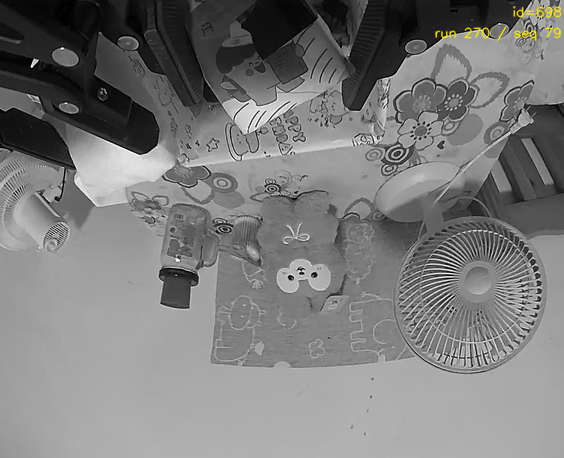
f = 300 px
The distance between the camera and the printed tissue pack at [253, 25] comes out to 8.1 centimeters.
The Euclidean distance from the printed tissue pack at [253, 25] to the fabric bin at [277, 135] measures 18.8 centimeters.
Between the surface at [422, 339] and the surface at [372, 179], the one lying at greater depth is the surface at [372, 179].
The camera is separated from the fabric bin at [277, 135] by 26.7 centimeters.
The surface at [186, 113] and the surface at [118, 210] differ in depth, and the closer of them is the surface at [186, 113].
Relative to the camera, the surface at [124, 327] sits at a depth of 59.9 centimeters.
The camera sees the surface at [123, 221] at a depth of 72.6 centimeters.
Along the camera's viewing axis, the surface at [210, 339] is 56.2 centimeters out.
